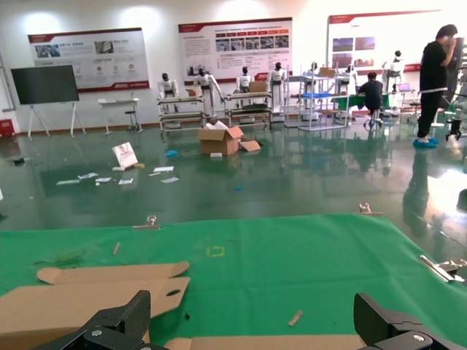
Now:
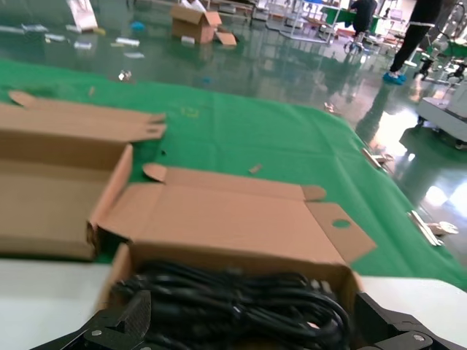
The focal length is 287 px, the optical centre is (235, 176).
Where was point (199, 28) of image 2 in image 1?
[224, 143]
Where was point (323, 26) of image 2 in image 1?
[338, 113]
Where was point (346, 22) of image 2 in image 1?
[358, 105]
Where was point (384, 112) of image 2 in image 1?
[429, 177]
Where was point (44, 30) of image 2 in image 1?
[94, 175]
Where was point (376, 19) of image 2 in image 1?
[386, 95]
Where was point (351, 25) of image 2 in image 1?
[364, 106]
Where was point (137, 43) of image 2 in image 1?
[172, 168]
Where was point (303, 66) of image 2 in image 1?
[330, 152]
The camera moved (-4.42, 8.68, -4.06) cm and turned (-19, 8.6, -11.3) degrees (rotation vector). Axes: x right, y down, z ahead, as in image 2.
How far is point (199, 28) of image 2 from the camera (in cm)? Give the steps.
In image 1: (224, 143)
Lens distortion: small
Corrected for the turn = (224, 143) rotated by (19, -8.6, 11.3) degrees = (195, 31)
Disparity in x = 195 − 199 = -4 px, too small to triangulate
Estimated depth ≈ 394.4 cm
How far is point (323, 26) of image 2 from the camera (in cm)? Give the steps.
In image 1: (338, 113)
Lens distortion: small
Corrected for the turn = (338, 113) rotated by (19, -8.6, 11.3) degrees = (322, 28)
Disparity in y = 28 − 26 = 2 px, too small to triangulate
Estimated depth ≈ 633.9 cm
